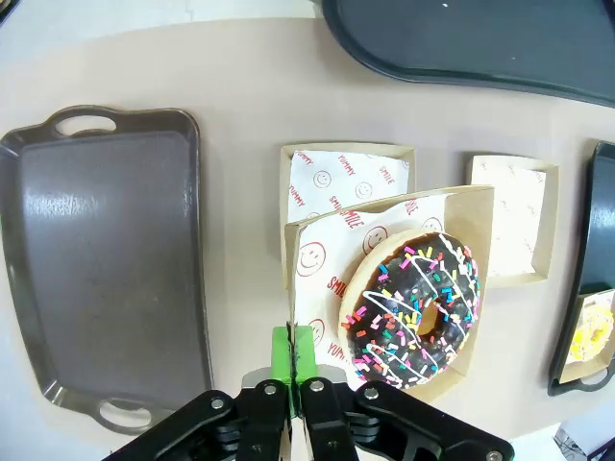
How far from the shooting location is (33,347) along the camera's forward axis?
36.5 cm

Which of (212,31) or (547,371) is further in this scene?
(547,371)

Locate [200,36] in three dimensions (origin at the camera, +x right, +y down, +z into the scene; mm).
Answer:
(-113, -211, 316)

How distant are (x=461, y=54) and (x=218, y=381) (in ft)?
1.544

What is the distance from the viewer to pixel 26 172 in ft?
1.086

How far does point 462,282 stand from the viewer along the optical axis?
17.6cm

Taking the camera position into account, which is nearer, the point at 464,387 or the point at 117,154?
the point at 117,154

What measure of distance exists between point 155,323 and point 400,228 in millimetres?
322

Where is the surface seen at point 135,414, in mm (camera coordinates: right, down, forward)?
(-240, 250, 399)

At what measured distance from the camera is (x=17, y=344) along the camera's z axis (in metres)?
0.380

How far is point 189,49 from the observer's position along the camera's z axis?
31.8 centimetres

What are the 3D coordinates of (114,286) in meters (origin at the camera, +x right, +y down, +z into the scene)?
(-0.225, 0.060, 0.362)

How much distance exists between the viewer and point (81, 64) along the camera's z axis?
1.025ft

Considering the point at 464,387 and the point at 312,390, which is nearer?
the point at 312,390

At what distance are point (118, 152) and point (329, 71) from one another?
0.240m

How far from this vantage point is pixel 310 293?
5.92 inches

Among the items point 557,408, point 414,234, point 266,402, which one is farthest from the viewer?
point 557,408

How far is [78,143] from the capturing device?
0.329m

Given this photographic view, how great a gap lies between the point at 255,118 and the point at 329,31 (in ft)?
0.403

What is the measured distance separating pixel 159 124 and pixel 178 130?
22 mm

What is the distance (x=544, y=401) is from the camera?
0.437 m

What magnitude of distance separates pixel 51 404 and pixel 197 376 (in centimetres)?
29.6

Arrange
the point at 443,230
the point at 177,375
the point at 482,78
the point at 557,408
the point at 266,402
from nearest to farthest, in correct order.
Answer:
the point at 266,402, the point at 443,230, the point at 482,78, the point at 177,375, the point at 557,408
